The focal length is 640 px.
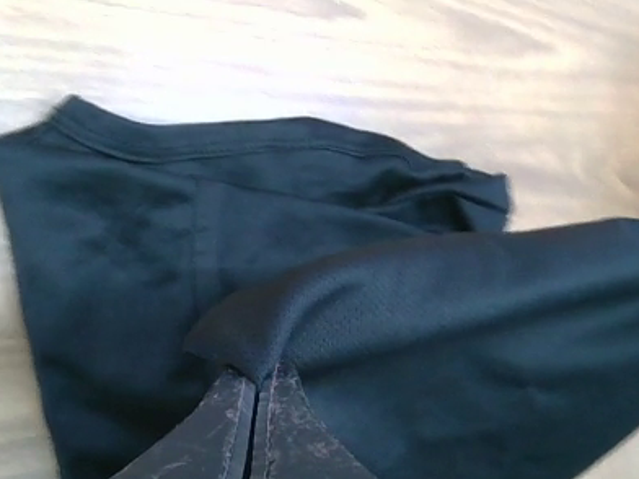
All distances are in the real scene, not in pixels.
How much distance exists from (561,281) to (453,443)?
0.068 meters

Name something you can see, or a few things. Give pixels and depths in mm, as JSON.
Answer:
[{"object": "cloth", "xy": [414, 326], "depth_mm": 178}]

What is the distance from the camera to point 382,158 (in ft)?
0.987

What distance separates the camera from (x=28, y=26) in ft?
0.752

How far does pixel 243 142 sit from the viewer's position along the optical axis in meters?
0.267

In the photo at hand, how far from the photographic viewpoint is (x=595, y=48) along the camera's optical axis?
0.392 m

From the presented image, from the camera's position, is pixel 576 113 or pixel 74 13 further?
pixel 576 113

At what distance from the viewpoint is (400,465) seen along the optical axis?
218 mm

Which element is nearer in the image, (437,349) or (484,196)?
(437,349)

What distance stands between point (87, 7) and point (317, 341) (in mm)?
163

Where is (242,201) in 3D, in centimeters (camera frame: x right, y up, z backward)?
(-3.2, 1.6, -26.6)

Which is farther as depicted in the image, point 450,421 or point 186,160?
point 186,160

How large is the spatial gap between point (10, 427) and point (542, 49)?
0.326 m

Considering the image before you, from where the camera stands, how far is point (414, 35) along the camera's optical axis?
32.2cm

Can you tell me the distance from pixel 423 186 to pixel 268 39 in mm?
97

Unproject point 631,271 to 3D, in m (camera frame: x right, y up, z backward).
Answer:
(0.108, -0.011, -0.225)

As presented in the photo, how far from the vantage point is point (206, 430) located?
96 mm

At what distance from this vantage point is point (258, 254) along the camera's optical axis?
26.7cm
